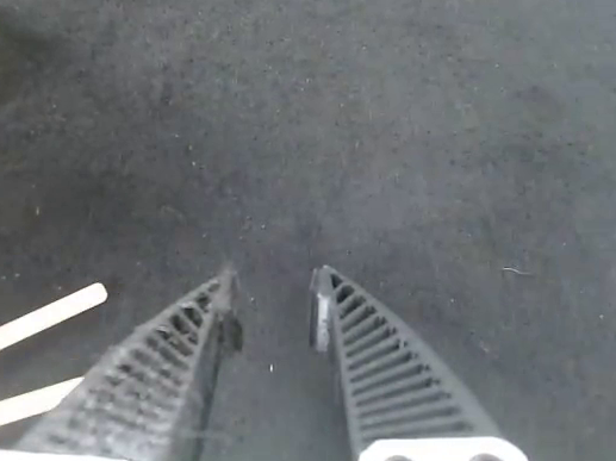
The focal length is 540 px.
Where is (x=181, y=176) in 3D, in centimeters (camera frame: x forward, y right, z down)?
(17.5, -4.1, -1.8)

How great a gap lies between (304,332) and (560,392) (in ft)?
0.255

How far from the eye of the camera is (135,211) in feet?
0.560

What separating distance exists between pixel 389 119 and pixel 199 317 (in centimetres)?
10.6

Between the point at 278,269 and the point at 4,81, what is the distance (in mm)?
115

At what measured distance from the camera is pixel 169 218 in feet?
0.561

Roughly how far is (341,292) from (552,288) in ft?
0.276

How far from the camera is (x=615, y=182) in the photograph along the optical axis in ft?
0.614

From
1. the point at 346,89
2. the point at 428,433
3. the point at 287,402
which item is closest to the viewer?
the point at 428,433

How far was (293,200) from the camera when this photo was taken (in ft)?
0.579

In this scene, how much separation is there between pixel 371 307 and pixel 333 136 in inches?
3.22

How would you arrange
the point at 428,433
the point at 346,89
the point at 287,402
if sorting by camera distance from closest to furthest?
the point at 428,433, the point at 287,402, the point at 346,89

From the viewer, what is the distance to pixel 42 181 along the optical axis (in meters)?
0.171

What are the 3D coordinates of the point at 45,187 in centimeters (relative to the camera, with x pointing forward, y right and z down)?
(17.1, -8.4, -1.4)

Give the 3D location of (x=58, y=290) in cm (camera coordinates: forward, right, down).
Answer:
(16.2, -7.6, 1.8)

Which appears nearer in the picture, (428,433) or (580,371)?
(428,433)

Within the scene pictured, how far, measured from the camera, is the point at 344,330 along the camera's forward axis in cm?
11.4

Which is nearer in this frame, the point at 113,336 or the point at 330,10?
the point at 113,336

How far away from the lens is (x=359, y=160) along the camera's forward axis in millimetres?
182

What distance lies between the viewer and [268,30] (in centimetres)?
19.4

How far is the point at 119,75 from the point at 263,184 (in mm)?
64

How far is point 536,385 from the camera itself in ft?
0.545

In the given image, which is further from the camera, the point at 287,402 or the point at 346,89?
the point at 346,89
